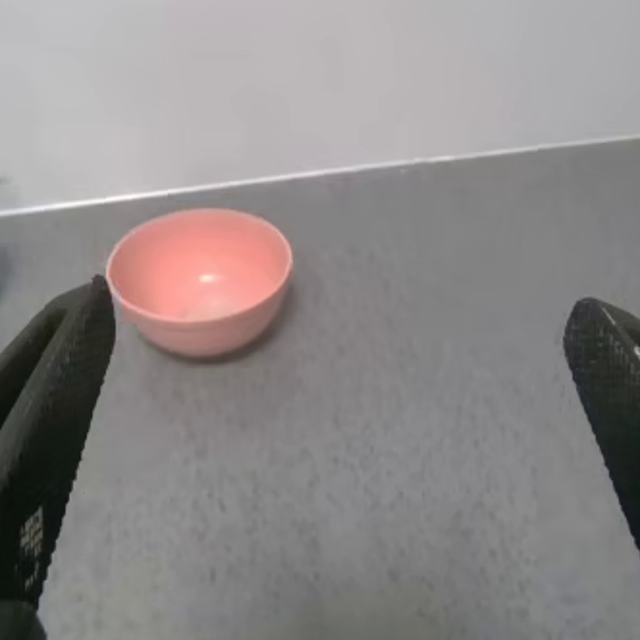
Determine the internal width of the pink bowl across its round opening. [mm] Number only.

141

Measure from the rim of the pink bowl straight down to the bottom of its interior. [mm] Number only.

63

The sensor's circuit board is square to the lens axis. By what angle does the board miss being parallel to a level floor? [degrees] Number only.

48

